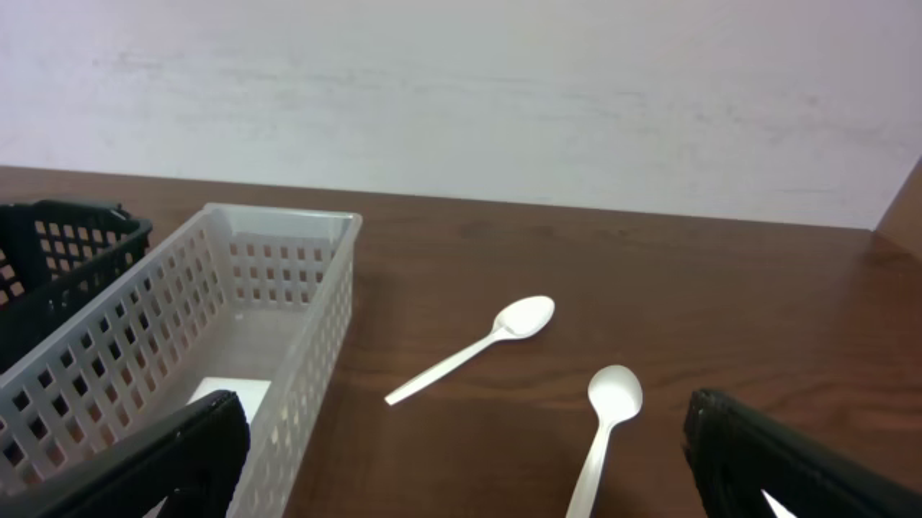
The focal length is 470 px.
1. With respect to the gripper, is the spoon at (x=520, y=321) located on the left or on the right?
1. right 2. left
1. right
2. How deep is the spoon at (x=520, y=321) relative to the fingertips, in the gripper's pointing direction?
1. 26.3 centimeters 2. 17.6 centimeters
1. 26.3 centimeters
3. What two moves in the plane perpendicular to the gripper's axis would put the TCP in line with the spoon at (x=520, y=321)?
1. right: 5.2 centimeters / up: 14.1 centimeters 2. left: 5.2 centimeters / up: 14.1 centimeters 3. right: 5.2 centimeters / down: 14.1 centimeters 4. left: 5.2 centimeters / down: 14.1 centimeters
3. right: 5.2 centimeters / down: 14.1 centimeters
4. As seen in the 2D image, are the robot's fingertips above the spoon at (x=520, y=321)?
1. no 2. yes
1. no
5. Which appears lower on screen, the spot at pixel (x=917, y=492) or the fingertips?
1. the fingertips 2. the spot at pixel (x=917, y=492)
2. the spot at pixel (x=917, y=492)
